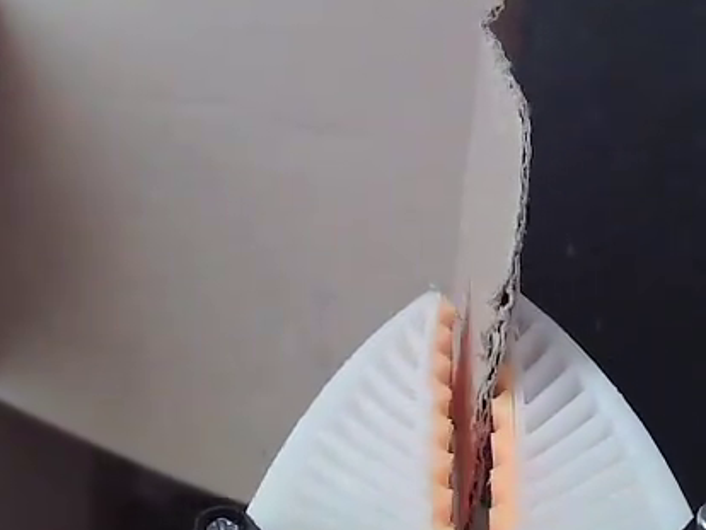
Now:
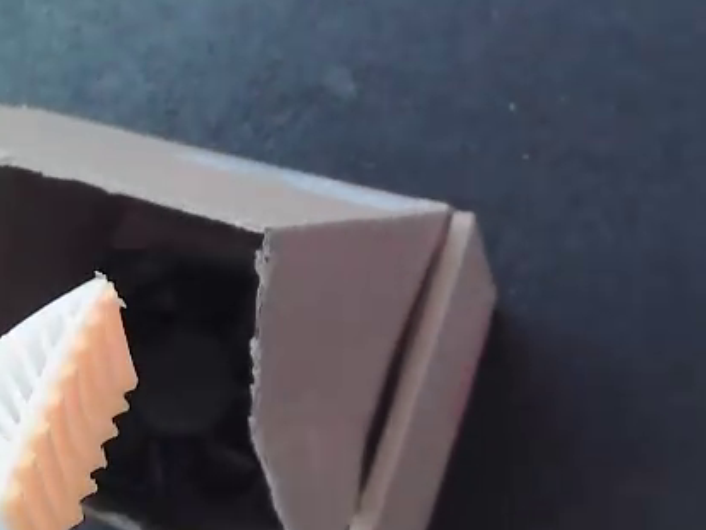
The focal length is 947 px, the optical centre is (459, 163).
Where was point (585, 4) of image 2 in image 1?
[652, 63]
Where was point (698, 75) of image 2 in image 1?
out of view
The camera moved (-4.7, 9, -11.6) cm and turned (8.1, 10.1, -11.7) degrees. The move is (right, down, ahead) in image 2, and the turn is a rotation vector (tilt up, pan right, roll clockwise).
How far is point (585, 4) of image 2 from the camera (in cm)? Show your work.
Match in image 1: (652, 63)
Lens distortion: small
Without the rotation = (652, 63) rotated by (-8.1, -10.1, 11.7) degrees = (485, 221)
Shift in y = 221 − 4 = 217 px
Pixels from centre = 221 − 163 = 58 px
Depth = (focal length × move down − pixels from centre × move ahead) ÷ shift = (947 × 9 − 58 × (-11.6)) ÷ 217 = (8523 − (-672.8)) ÷ 217 = 9195.8 ÷ 217 = 42.4 cm
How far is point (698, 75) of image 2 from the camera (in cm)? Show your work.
Match in image 1: out of view, so can't triangulate
Estimated depth ≈ 39.3 cm
